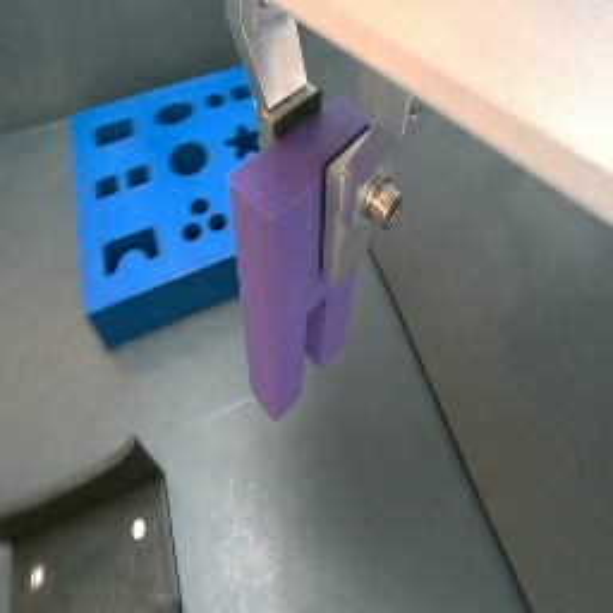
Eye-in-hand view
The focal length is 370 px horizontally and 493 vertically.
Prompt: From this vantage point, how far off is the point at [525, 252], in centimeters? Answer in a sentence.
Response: From where the picture was taken, the point at [525, 252] is about 30.5 cm away.

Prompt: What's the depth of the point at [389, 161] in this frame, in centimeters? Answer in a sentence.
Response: The camera sees the point at [389, 161] at a depth of 12.0 cm.

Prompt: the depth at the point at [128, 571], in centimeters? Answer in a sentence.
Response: In this image, the depth of the point at [128, 571] is roughly 28.5 cm.

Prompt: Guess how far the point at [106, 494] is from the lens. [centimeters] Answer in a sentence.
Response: The picture puts the point at [106, 494] at a depth of 29.3 cm.

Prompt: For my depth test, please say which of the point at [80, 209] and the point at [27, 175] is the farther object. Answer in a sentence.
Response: Comparing the point at [27, 175] and the point at [80, 209], the more distant object is the point at [27, 175].

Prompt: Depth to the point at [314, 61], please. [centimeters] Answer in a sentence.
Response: The point at [314, 61] appears at a camera distance of 52.0 cm.

